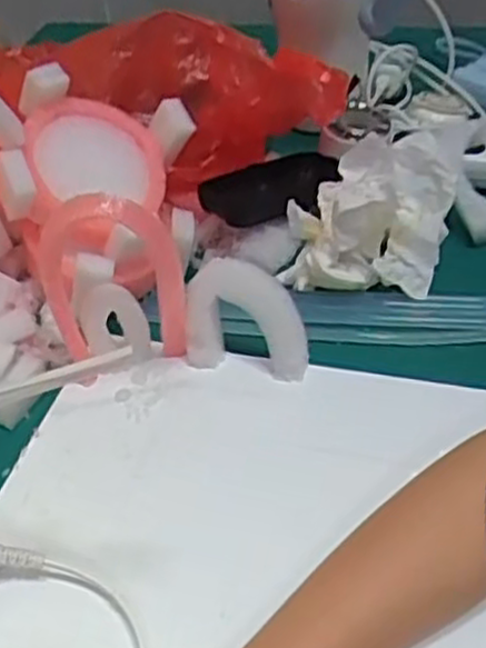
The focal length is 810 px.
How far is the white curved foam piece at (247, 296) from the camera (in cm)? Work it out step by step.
Edge pixels: (215, 257), (214, 366)
Physical size ≈ 6.7 cm
Size in the image = sqrt((215 - 214)^2 + (366 - 257)^2) = 109 px
Depth = focal length * physical size / size in the image = 810 * 6.7 / 109 = 49.8 cm
